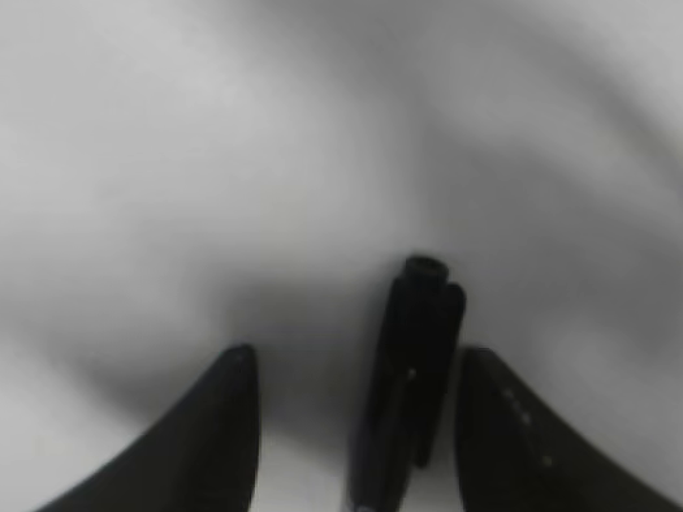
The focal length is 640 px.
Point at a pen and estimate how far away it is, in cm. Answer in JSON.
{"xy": [426, 305], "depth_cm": 10.4}
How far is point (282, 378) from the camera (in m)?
0.12
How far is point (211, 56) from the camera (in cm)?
9.8
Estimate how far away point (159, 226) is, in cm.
10.7
